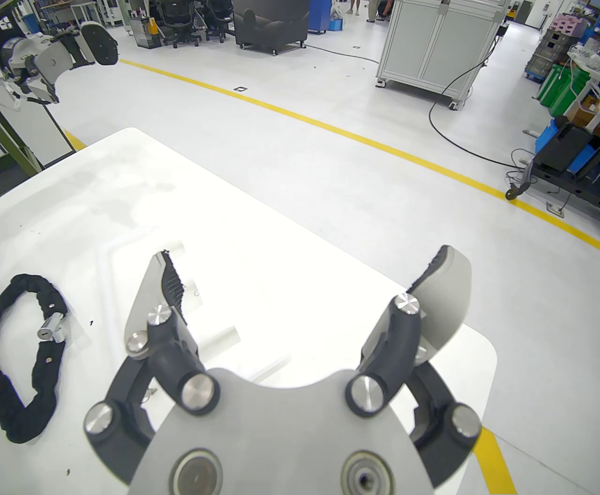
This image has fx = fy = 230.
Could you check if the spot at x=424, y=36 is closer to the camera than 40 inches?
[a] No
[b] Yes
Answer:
a
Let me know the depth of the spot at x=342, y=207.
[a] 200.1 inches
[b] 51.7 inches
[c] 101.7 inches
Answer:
b
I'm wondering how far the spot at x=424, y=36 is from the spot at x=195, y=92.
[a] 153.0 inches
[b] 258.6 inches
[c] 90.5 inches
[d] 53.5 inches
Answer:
c
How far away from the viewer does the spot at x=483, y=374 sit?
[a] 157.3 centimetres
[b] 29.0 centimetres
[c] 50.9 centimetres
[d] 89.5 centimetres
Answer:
b
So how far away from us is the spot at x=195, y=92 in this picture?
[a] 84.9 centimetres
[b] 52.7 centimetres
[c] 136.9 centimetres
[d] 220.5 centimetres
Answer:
d
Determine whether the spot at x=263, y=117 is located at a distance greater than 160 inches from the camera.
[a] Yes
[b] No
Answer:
b
